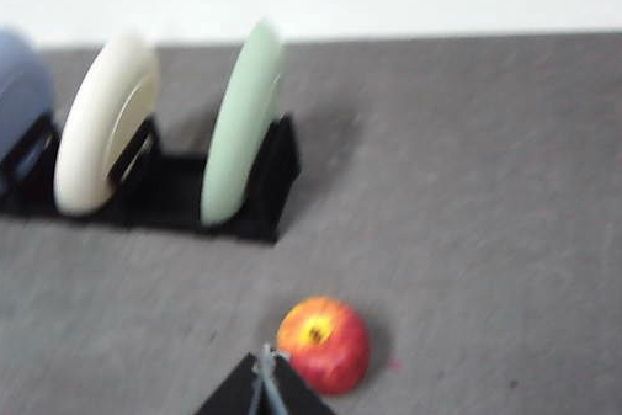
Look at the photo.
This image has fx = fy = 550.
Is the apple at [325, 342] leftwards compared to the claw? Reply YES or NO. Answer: NO.
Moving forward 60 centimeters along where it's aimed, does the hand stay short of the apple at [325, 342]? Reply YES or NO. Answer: NO.
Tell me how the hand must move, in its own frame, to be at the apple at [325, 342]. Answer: 4.2 centimeters to the right, then 13.2 centimeters down, then 23.9 centimeters forward.
